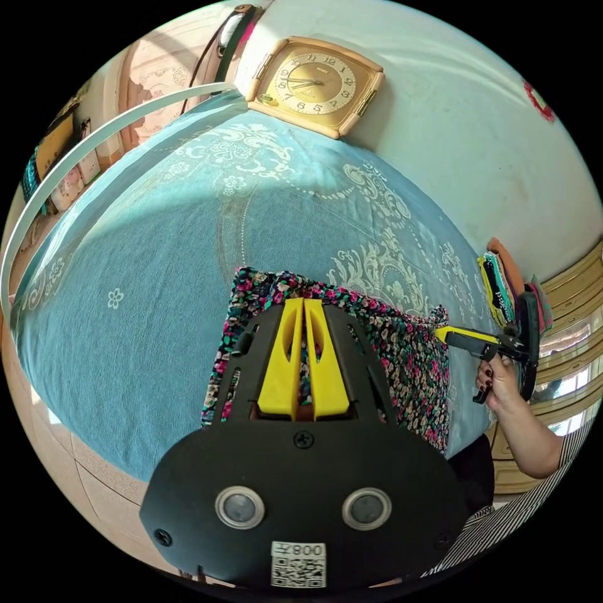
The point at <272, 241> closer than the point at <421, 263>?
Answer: yes
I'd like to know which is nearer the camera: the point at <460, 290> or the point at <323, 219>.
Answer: the point at <323, 219>
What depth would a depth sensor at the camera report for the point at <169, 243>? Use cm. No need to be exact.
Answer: 18 cm
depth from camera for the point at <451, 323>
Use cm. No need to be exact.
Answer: 36 cm
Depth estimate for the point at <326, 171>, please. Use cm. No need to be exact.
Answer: 35 cm
